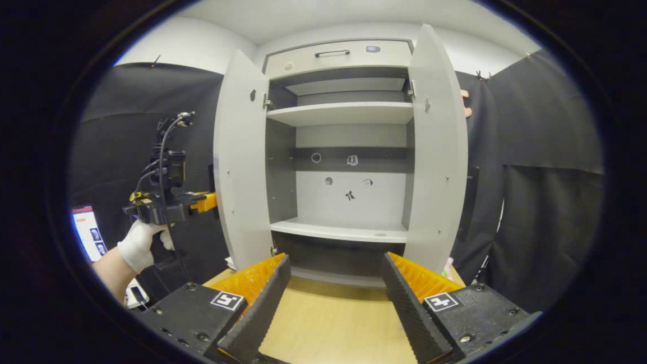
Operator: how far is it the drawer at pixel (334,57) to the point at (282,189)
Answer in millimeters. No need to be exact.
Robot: 548
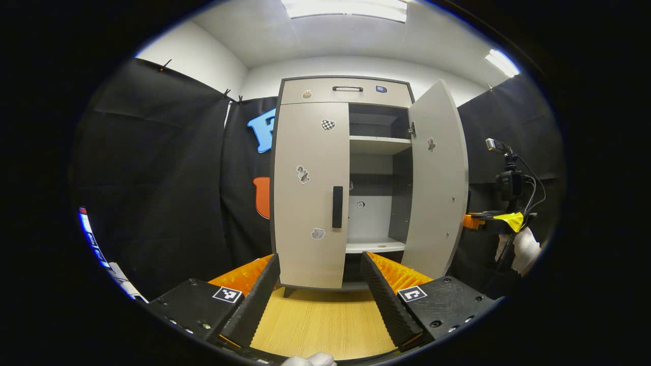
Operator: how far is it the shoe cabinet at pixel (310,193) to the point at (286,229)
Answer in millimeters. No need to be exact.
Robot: 138
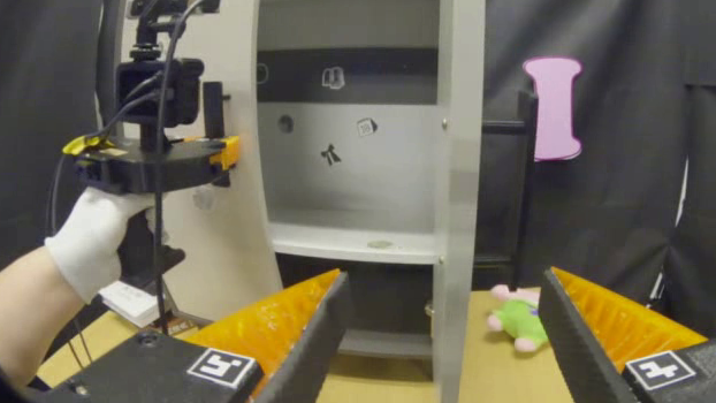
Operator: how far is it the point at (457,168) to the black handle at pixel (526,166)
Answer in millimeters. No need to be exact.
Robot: 41
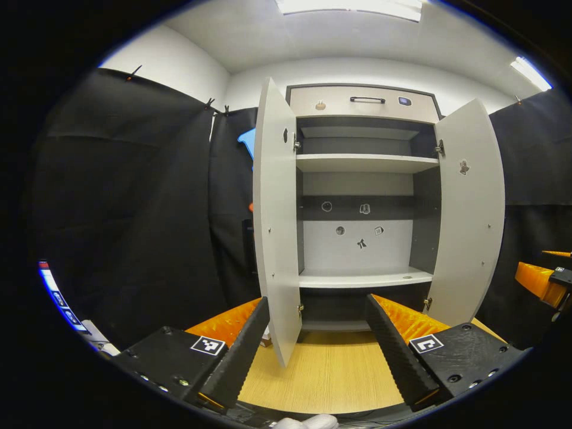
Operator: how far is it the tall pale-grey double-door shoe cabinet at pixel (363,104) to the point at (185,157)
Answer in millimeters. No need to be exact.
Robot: 853
